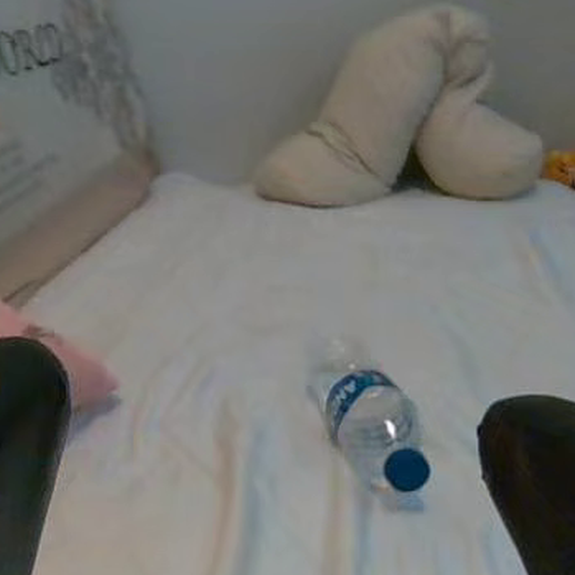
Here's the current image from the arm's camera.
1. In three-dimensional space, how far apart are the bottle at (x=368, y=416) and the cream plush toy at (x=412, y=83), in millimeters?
approximately 790 mm
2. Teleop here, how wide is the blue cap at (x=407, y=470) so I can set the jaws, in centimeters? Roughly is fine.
approximately 3 cm
